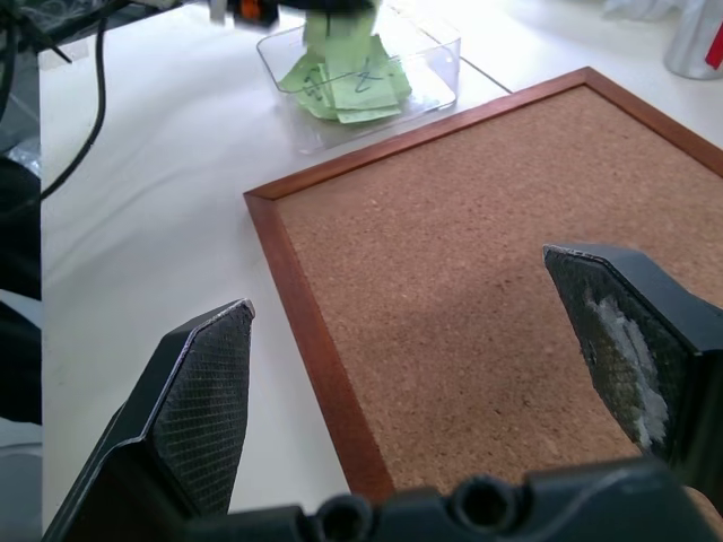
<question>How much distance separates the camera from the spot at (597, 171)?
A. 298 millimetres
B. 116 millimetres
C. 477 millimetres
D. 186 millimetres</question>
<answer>A</answer>
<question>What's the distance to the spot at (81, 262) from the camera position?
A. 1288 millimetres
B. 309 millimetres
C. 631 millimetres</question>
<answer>B</answer>
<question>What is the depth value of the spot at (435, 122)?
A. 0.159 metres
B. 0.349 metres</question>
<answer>B</answer>
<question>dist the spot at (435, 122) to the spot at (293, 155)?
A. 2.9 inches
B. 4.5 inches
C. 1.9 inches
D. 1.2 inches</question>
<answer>B</answer>
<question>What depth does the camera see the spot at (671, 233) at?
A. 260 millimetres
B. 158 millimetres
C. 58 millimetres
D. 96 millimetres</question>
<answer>A</answer>
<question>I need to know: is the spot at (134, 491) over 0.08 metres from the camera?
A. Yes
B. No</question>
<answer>B</answer>
